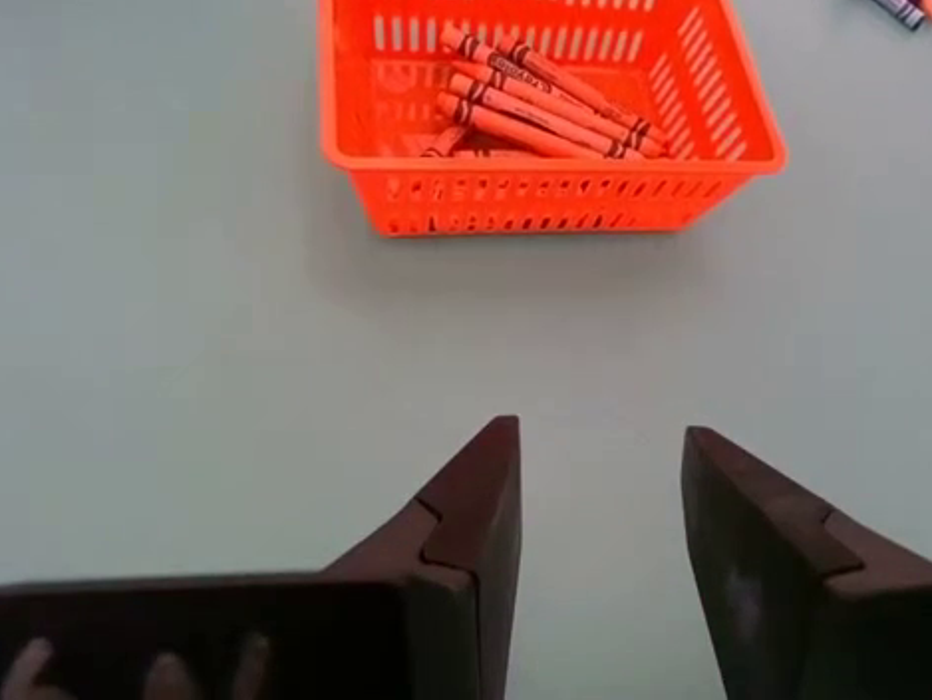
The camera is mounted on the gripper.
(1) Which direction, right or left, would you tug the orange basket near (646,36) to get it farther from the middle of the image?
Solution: right
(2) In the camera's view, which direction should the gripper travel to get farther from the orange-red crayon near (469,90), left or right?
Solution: right
